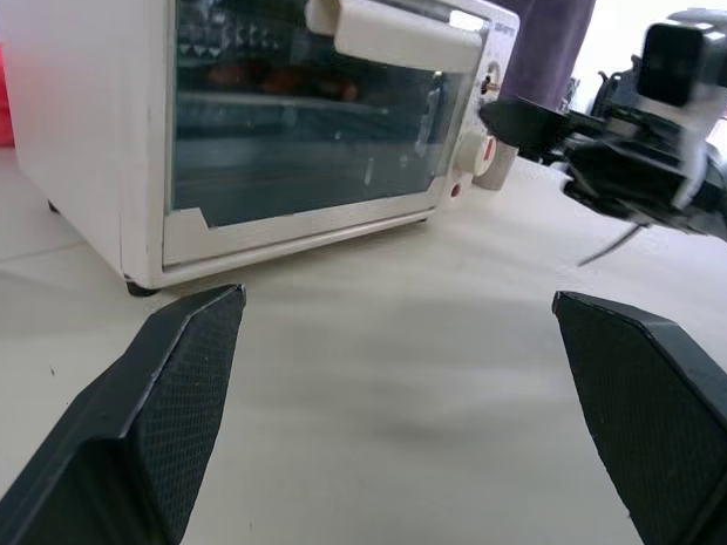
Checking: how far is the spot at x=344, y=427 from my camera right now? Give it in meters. Roughly 0.217 m from the viewpoint.
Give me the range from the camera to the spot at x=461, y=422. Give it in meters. 0.235 m.
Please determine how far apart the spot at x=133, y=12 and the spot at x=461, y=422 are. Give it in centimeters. My estimate is 24.2 cm.
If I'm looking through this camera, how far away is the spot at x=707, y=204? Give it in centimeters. It's about 27.5 cm away.
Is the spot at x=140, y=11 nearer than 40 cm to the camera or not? yep
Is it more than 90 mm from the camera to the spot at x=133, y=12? yep
